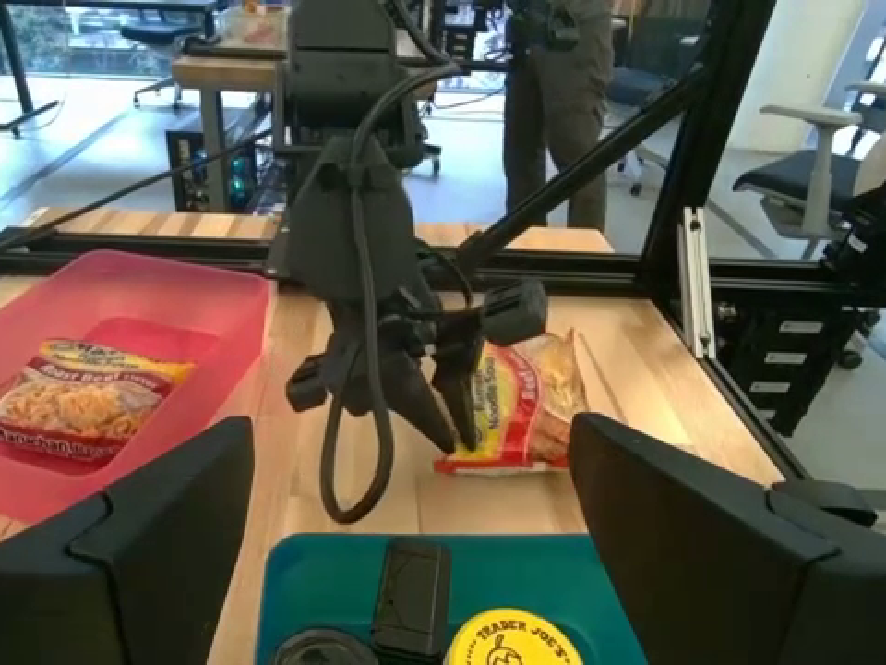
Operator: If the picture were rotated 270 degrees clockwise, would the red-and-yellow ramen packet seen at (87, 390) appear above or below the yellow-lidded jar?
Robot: below
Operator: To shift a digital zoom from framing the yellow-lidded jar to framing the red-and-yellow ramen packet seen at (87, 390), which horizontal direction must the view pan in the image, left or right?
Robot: left
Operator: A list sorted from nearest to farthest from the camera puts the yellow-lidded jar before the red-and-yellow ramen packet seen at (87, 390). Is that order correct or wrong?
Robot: correct
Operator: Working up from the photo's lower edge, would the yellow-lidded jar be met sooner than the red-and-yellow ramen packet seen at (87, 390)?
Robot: yes
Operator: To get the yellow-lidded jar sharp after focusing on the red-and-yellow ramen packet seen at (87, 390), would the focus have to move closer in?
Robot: yes
